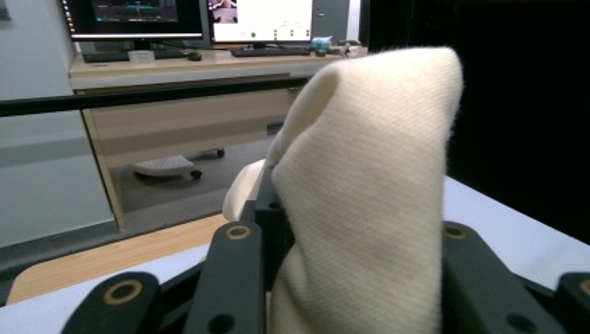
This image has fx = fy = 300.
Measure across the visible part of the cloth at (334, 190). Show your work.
Real size ≈ 3.7 cm
Edge pixels: (276, 190), (443, 190)
Apparent size = 443 − 276 = 167 px
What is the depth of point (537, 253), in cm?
47.1
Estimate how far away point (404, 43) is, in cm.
146.7
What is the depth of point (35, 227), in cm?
126.2
